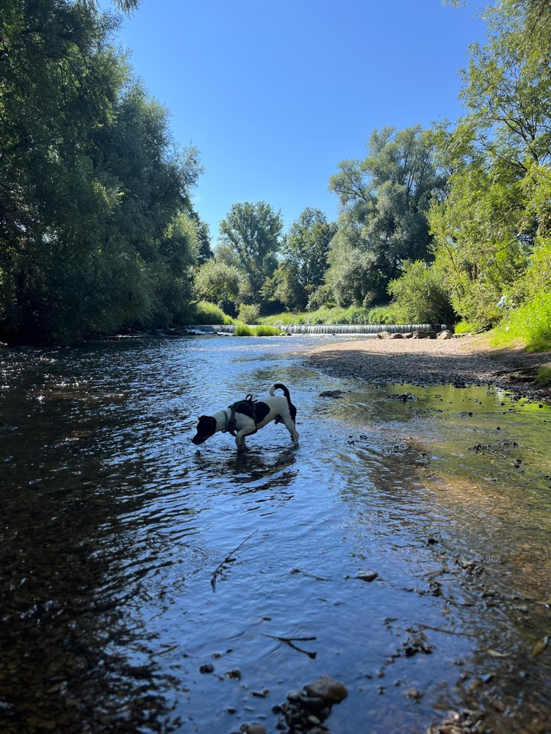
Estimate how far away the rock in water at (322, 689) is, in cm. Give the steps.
Edges: (306, 684), (346, 696)
Actual span: about 21.9 cm
Apparent span = sqrt((346 - 306)^2 + (696 - 684)^2) = 42 px
Focal length: about 470 px
Distance = focal length * actual span / apparent span = 470 * 21.9 / 42 = 245.1 cm
